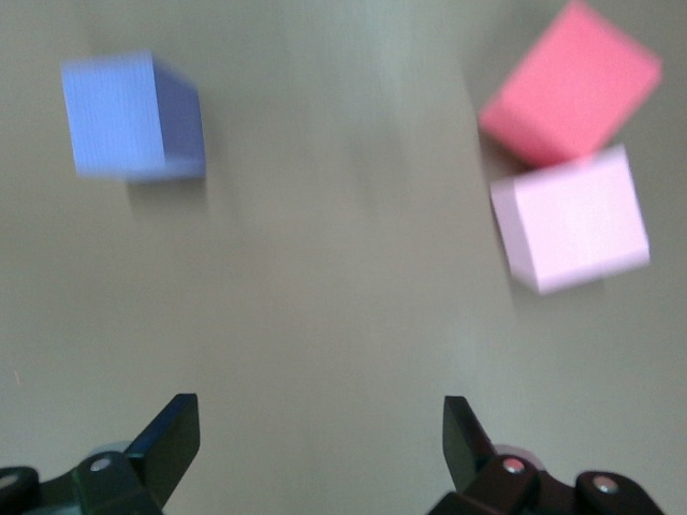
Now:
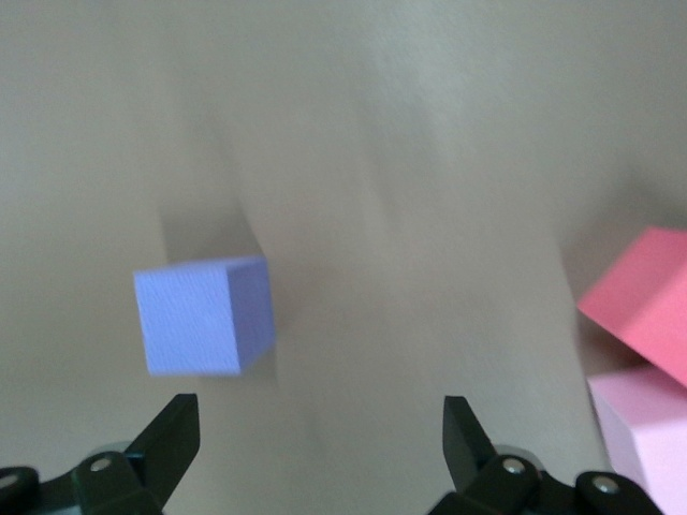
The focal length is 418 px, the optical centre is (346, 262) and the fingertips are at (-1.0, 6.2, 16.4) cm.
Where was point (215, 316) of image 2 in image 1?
[141, 111]
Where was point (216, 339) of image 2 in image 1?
[142, 135]
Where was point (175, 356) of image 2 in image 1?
[101, 152]
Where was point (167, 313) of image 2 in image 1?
[94, 107]
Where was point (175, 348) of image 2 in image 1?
[102, 143]
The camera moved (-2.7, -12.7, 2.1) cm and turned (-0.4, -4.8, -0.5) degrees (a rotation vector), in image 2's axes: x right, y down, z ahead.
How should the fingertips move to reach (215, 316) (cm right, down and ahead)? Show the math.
Same point in image 1: (141, 111)
Lens distortion: small
Without the rotation = (141, 111) rotated by (0.4, 4.8, 0.5) degrees = (184, 112)
Parallax in y = 112 − 316 = -204 px
Pixels from centre = 112 − 262 = -150 px
Depth = (focal length × move down − pixels from centre × move ahead) ÷ parallax = (418 × (-12.7) − (-150) × 2.1) ÷ (-204) = (-5308.6 − (-315)) ÷ (-204) = -4993.6 ÷ (-204) = 24.5 cm
Right of the camera = (x − centre x) × depth ÷ focal length = (215 − 346) × 24.5 ÷ 418 = -7.7 cm
Down from the camera = (y − centre y) × depth ÷ focal length = (316 − 262) × 24.5 ÷ 418 = 3.2 cm
From the fingertips = (right, down, depth) − fingertips = (-7.7, 3.2, 24.5) − (-1.0, 6.2, 16.4) = (-6.7, -3.0, 8.1) cm
If I closed now, would that point be between the fingertips? no
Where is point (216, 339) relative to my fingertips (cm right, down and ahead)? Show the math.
Same point in image 1: (142, 135)
Lens distortion: small
Without the rotation = (142, 135) rotated by (0.4, 4.8, 0.5) degrees = (184, 135)
Parallax in y = 135 − 339 = -204 px
Pixels from centre = 135 − 262 = -127 px
Depth = (focal length × move down − pixels from centre × move ahead) ÷ parallax = (418 × (-12.7) − (-127) × 2.1) ÷ (-204) = (-5308.6 − (-266.7)) ÷ (-204) = -5041.9 ÷ (-204) = 24.7 cm
Right of the camera = (x − centre x) × depth ÷ focal length = (216 − 346) × 24.7 ÷ 418 = -7.7 cm
Down from the camera = (y − centre y) × depth ÷ focal length = (339 − 262) × 24.7 ÷ 418 = 4.5 cm
From the fingertips = (right, down, depth) − fingertips = (-7.7, 4.5, 24.7) − (-1.0, 6.2, 16.4) = (-6.7, -1.7, 8.3) cm
If I closed now, would that point be between the fingertips? no
